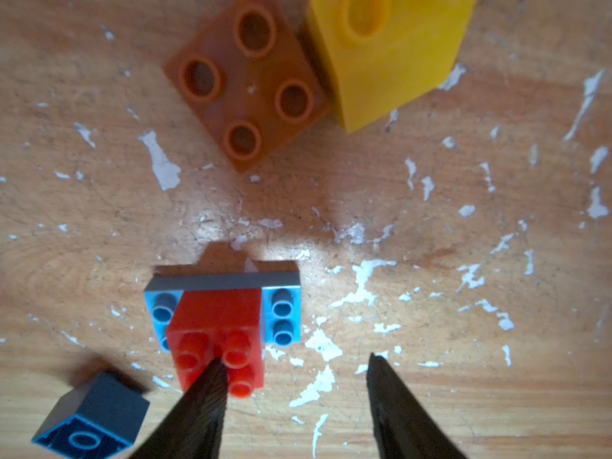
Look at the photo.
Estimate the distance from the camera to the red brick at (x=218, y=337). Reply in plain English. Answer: 3.5 inches.
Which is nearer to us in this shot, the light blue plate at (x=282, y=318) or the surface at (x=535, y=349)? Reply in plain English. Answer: The light blue plate at (x=282, y=318) is closest.
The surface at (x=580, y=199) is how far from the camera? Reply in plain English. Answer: 4.4 inches.
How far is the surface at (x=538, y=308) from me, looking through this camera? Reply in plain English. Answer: About 5.5 inches from the camera.
